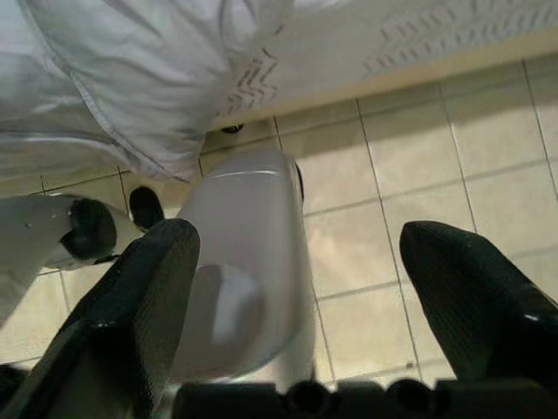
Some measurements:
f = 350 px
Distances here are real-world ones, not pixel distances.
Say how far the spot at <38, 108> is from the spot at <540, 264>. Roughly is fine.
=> Approx. 93 centimetres.
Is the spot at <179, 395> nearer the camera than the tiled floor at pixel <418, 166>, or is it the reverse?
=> The spot at <179, 395>.
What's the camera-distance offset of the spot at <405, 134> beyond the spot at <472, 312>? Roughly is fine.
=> Approx. 68 centimetres.
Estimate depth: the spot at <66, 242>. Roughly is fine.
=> Approx. 41 centimetres.
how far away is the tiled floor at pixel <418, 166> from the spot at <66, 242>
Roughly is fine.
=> Approx. 66 centimetres.
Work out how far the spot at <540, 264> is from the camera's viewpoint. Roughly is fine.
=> Approx. 75 centimetres.
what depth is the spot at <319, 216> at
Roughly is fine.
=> Approx. 76 centimetres.
